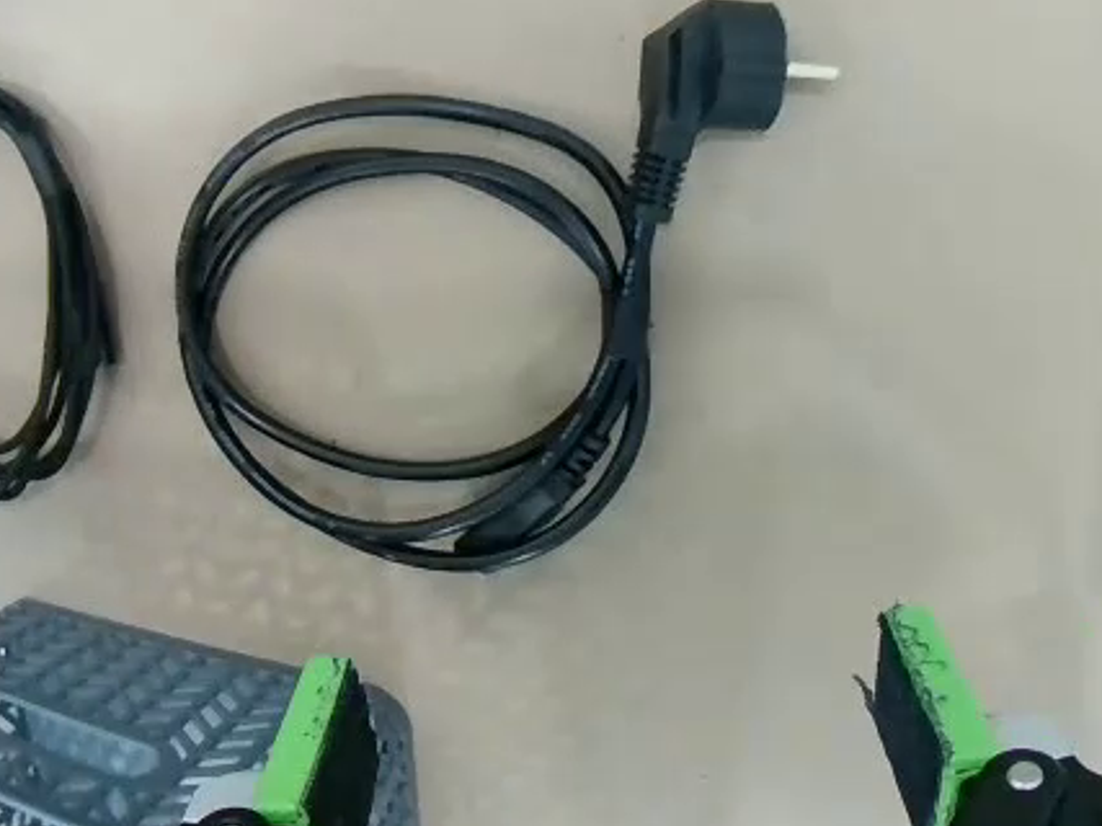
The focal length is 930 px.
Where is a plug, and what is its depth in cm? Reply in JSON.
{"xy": [718, 70], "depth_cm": 24.0}
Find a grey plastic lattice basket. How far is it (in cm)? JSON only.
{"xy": [47, 721], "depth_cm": 26.1}
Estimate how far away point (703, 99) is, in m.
0.248
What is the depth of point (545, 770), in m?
0.329
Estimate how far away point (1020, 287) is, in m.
0.276
